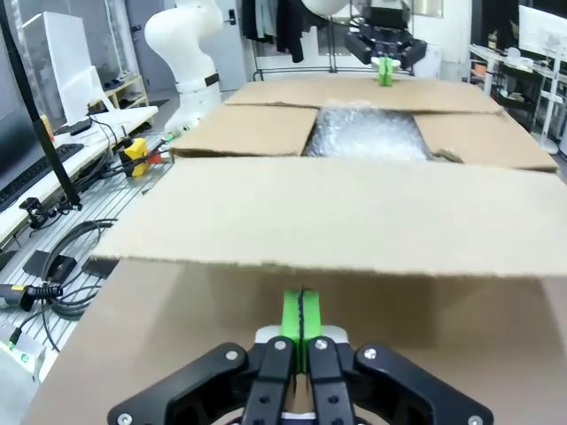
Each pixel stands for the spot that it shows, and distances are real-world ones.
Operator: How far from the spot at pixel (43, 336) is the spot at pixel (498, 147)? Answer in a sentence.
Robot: The spot at pixel (498, 147) and the spot at pixel (43, 336) are 67.6 cm apart.
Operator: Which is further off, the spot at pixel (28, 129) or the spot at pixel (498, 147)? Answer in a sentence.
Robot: Between the spot at pixel (28, 129) and the spot at pixel (498, 147), the object deeper in the scene is the spot at pixel (28, 129).
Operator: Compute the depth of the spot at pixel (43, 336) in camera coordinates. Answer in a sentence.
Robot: From where the picture was taken, the spot at pixel (43, 336) is about 39.8 cm away.
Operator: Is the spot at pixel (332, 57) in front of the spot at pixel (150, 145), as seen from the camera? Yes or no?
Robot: No
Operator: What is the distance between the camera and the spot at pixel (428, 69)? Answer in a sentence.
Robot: The distance between the lens and the spot at pixel (428, 69) is 324.4 cm.
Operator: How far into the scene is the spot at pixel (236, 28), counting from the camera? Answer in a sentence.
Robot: The camera's distance to the spot at pixel (236, 28) comes out to 333.8 cm.
